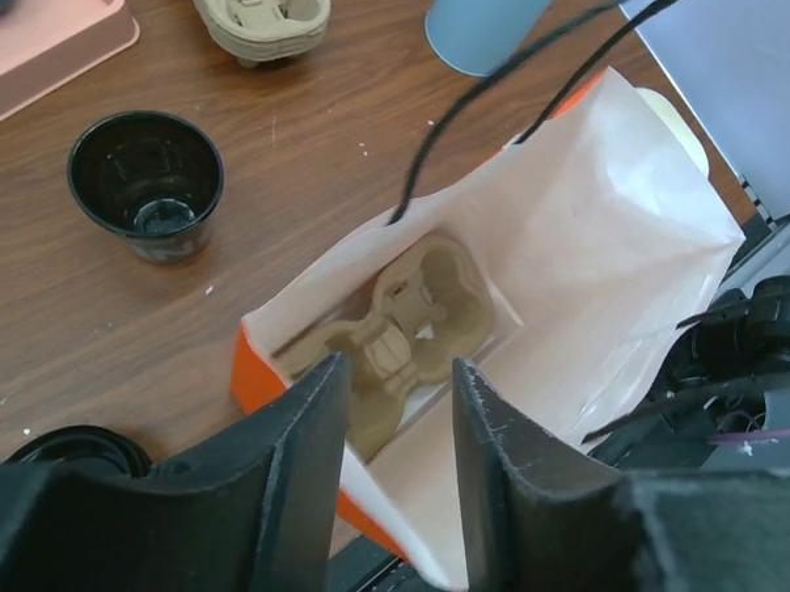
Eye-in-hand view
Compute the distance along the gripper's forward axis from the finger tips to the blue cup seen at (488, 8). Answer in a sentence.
The approach depth from the fingertips to the blue cup seen at (488, 8) is about 0.440 m.
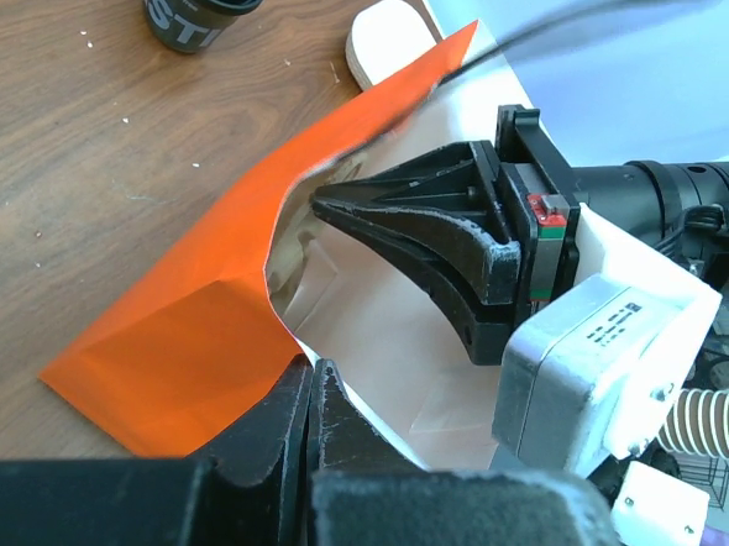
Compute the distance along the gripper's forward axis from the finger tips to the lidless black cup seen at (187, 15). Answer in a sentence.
The approach depth from the fingertips to the lidless black cup seen at (187, 15) is about 0.324 m.
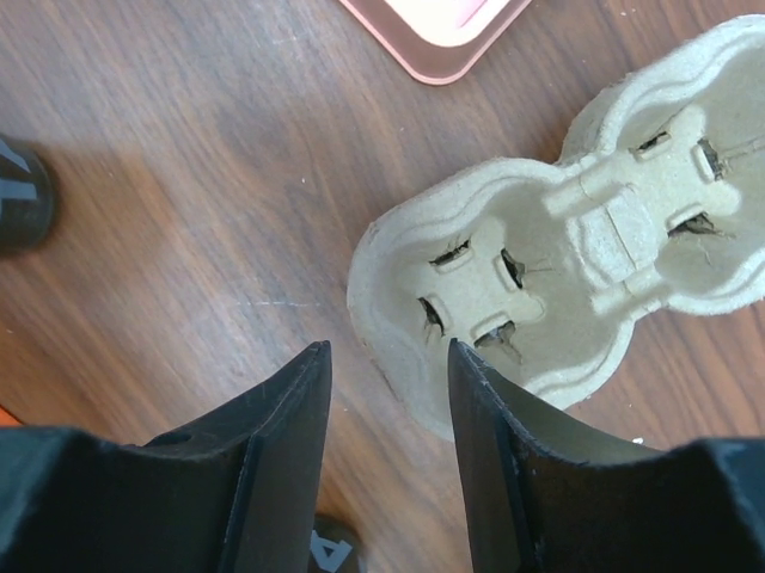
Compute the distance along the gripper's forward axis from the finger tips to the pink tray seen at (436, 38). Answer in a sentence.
The approach depth from the fingertips to the pink tray seen at (436, 38) is about 0.136 m.
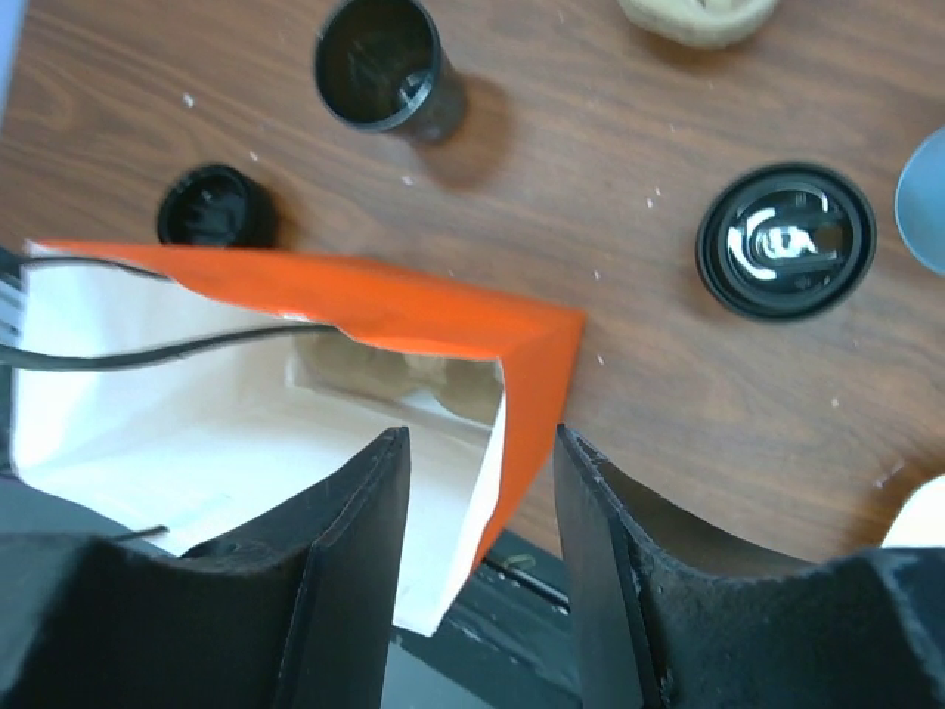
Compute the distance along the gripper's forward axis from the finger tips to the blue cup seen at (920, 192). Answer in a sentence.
The approach depth from the fingertips to the blue cup seen at (920, 192) is about 0.230 m.
